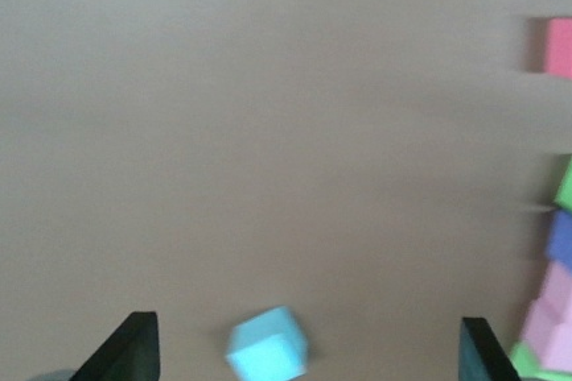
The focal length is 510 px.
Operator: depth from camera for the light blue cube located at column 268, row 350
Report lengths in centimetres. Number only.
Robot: 55.7
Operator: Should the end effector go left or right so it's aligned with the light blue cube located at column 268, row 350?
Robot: left
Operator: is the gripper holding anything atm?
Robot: No, the fingers are open and nothing is gripped between them.
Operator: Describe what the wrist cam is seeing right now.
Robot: A light blue cube sits near the bottom center, between two dark gripper fingers. Along the right edge there are more colored blocks, partly cut off: a pinkish-red one near the top, then green, blue, pink and green ones lower down. The rest of the view is mostly bare surface.
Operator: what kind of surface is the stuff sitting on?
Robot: It's a plain, flat grey-brown surface.
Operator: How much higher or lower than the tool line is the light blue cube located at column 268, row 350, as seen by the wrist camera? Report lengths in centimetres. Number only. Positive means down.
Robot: +19.1
